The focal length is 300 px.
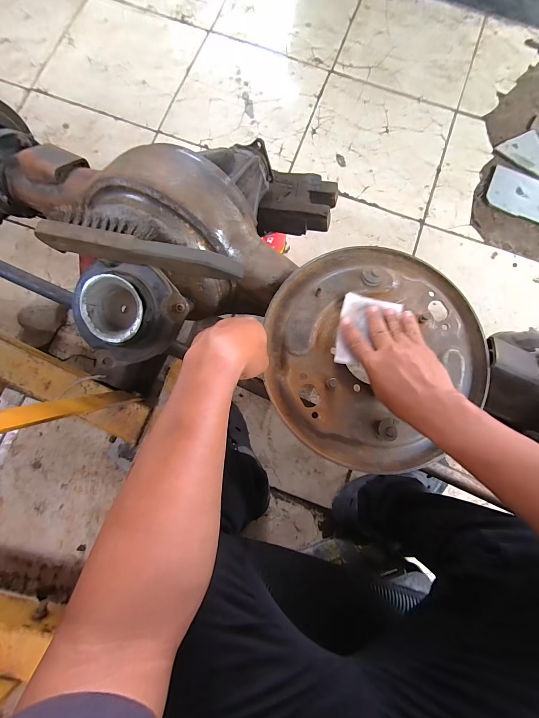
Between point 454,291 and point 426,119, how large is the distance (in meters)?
0.757

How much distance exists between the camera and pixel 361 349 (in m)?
0.367

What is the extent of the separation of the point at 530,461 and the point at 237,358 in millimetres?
258

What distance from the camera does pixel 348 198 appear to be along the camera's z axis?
2.722 ft

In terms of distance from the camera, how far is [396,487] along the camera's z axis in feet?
1.828

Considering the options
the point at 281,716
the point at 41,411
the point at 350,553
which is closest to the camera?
the point at 281,716

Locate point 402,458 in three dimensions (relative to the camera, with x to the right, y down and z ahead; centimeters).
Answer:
(16.9, 12.6, 37.9)

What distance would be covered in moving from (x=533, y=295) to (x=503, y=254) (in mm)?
135

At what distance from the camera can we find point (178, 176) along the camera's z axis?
354mm

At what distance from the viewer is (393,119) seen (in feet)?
2.789

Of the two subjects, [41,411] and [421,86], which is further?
[421,86]

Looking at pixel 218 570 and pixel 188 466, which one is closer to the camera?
pixel 188 466

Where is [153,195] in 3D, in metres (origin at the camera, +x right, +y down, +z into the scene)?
(-0.136, -0.192, 0.351)

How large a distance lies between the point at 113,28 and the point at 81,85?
7.82 inches

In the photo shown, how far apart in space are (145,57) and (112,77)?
0.355 feet

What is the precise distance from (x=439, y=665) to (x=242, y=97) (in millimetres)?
1211

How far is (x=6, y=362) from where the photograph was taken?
564 mm

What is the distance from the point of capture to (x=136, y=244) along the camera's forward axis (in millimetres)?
323

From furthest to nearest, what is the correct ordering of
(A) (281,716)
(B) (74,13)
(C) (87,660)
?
(B) (74,13) → (A) (281,716) → (C) (87,660)

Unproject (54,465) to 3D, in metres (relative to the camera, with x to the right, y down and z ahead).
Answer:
(-0.489, 0.241, 0.679)

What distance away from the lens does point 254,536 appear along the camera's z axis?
66.9cm

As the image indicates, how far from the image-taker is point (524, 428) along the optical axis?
421 millimetres

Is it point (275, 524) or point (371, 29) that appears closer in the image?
point (275, 524)
